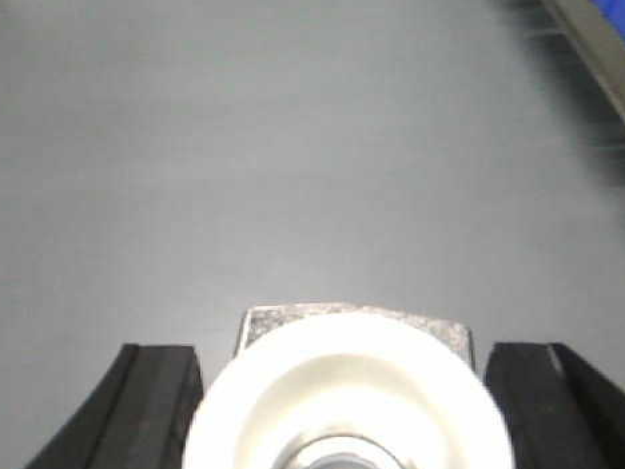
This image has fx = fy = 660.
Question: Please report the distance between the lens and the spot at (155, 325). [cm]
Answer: 134.5 centimeters from the camera.

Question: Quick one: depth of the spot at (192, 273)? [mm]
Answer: Close to 1436 millimeters.

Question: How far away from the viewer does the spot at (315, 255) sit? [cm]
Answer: Estimated at 147.3 centimeters.

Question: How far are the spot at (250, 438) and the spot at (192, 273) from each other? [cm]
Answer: Around 135.6 centimeters.

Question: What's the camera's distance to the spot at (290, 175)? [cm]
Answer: Somewhere near 163.0 centimeters.

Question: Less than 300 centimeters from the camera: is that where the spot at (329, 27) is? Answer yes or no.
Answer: Yes.

